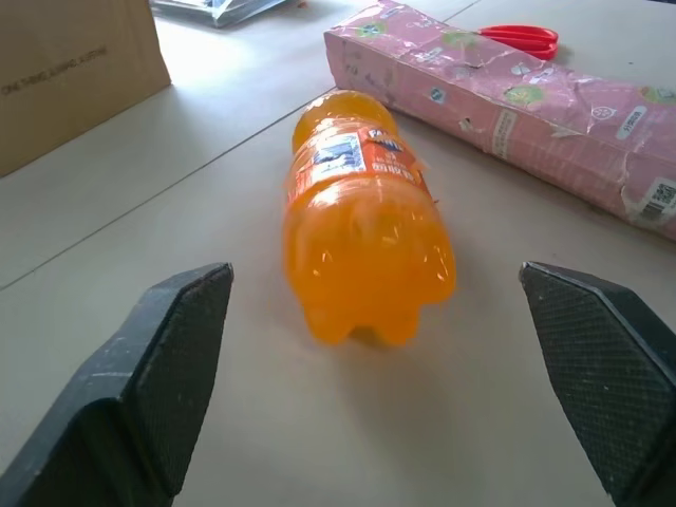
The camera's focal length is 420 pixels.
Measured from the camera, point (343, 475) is 117 millimeters away.
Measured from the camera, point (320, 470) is 118 millimeters away.
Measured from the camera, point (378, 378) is 141 millimeters away.
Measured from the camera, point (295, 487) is 114 millimeters away.
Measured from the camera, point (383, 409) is 133 millimeters away.
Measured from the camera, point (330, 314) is 135 millimeters away.
